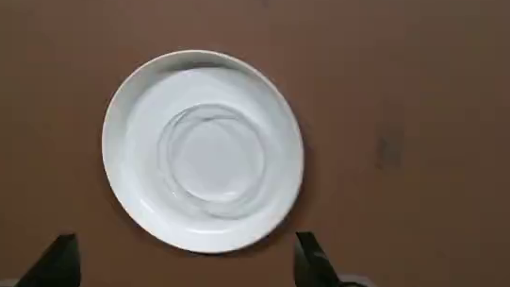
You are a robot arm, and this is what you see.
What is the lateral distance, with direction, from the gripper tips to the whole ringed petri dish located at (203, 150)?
Right by 0.002 m.
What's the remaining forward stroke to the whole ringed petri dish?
0.183 m.
